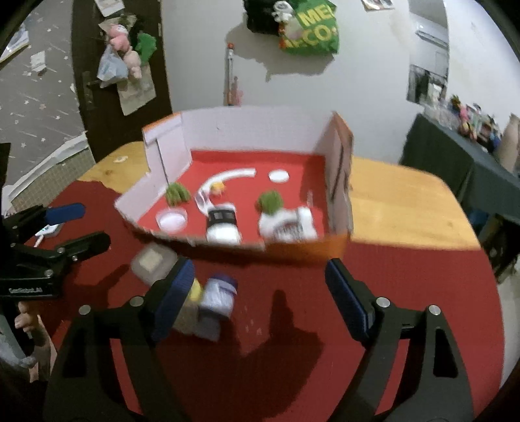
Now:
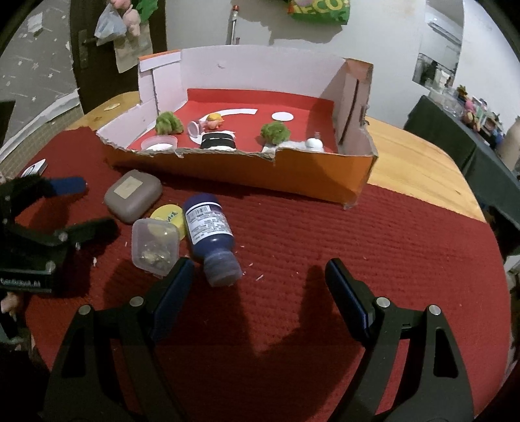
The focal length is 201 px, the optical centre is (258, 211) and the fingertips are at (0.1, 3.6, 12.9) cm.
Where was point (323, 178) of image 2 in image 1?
[309, 255]
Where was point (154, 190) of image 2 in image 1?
[172, 262]
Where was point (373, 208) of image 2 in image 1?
[358, 265]
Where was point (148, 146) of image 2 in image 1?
[161, 217]
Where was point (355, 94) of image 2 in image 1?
[341, 158]
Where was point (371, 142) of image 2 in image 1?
[352, 215]
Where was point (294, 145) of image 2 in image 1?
[286, 217]
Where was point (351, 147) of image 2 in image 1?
[338, 211]
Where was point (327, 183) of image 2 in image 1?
[312, 257]
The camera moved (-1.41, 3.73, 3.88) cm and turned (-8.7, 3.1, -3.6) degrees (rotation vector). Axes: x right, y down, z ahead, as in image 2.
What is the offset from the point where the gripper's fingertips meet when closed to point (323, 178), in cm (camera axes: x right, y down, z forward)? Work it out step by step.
Match in image 1: (309, 255)
Lens distortion: too large to triangulate
Depth ≈ 13.7 cm
Right of the camera ≈ 4.7 cm
Down from the camera ≈ -2.4 cm
Offset = (right, down, depth) - fingertips = (4.7, -2.4, 13.7) - (0.1, 3.6, 12.9) = (4.6, -6.0, 0.8) cm
Between the fingers? no
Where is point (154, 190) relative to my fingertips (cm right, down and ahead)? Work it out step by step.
Match in image 1: (172, 262)
Lens distortion: too large to triangulate
Depth ≈ 14.7 cm
Right of the camera ≈ -8.4 cm
Down from the camera ≈ -1.8 cm
Offset = (right, down, depth) - fingertips = (-8.4, -1.8, 14.7) - (0.1, 3.6, 12.9) = (-8.5, -5.4, 1.8) cm
Between the fingers? no
